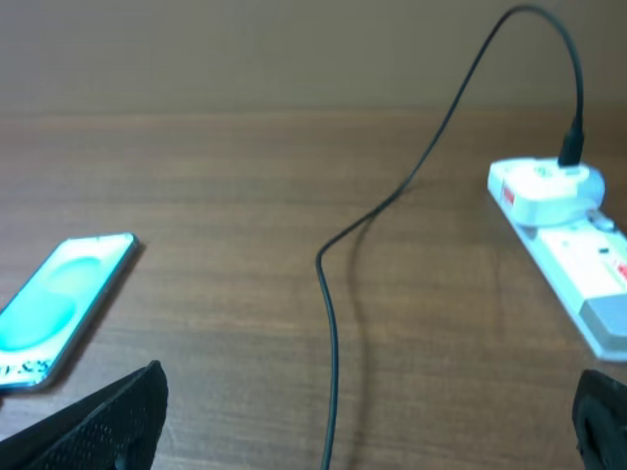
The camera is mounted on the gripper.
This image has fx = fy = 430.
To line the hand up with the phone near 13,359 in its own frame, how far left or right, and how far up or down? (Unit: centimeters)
22.1 centimeters left, then 10.7 centimeters down
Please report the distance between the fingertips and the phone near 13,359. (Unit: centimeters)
approx. 27.8 centimeters
